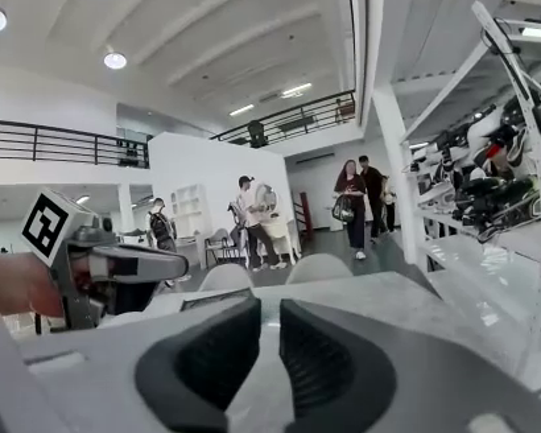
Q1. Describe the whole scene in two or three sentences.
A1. A gripper with two dark fingers is held over a pale tabletop in a large, bright room with white walls and a railed upper level. Several people stand or walk in the background near chairs and a white partition. Cluttered shelves are on the right, and another device with a black-and-white square marker is on the left.

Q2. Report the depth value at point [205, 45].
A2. around 476 cm

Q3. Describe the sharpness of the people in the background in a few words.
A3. Somewhat soft and blurry

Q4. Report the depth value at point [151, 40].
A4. around 399 cm

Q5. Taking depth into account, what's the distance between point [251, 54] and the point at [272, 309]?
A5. around 754 cm

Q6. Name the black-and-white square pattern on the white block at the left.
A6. A fiducial marker

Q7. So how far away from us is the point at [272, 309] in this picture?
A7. around 68 cm

